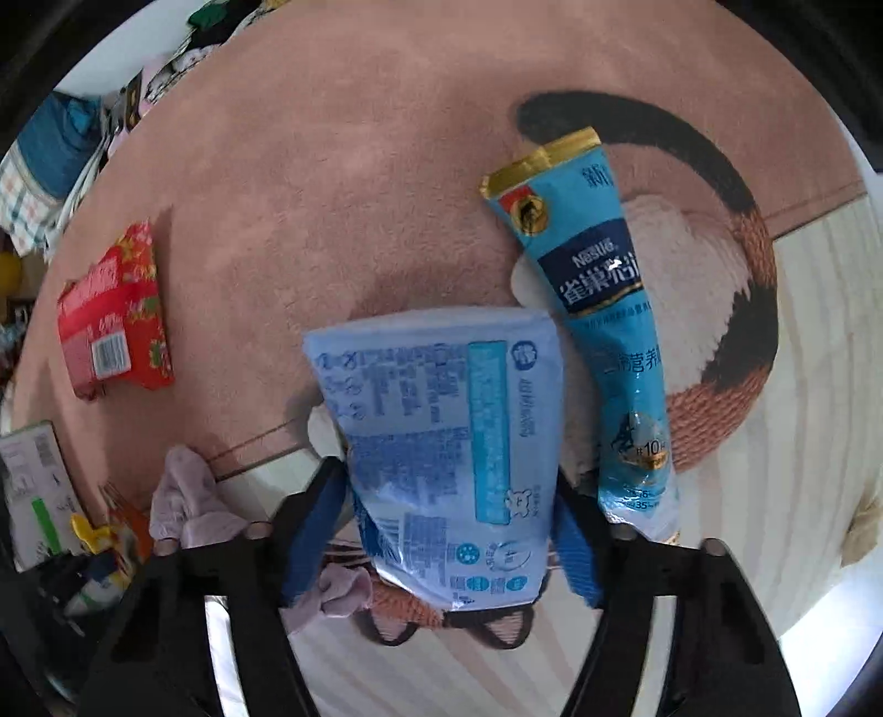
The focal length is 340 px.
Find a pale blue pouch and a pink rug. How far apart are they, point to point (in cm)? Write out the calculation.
Pale blue pouch: at (441, 441), depth ≈ 8.9 cm
Pink rug: at (331, 193), depth ≈ 12.4 cm
Gap in the image plane ≈ 10.6 cm
Depth gap = 12.4 - 8.9 = 3.5 cm
Distance = sqrt(gap in the image plane^2 + depth gap^2) = sqrt(10.6^2 + 3.5^2) = 11.2 cm
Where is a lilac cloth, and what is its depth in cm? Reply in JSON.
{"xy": [187, 502], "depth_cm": 13.1}
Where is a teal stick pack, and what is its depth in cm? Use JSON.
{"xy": [601, 309], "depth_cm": 10.4}
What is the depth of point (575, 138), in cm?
9.5
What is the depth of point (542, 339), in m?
0.083
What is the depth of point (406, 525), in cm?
9.5
